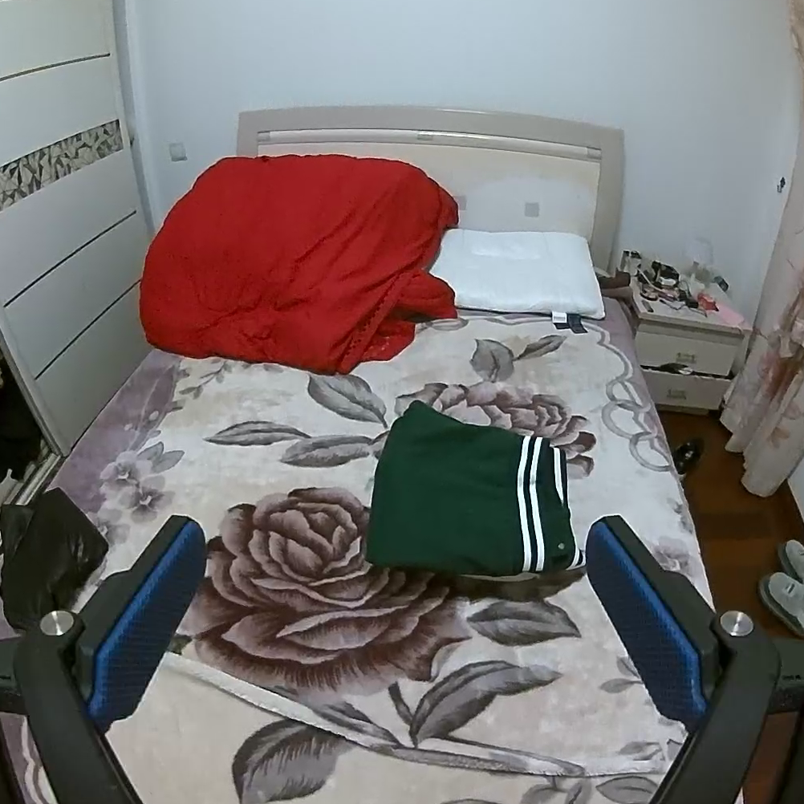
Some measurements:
true width of the folded green garment (centimetres): 35.2
distance between the bed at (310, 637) and the folded green garment at (470, 505) (centimetres): 34.5
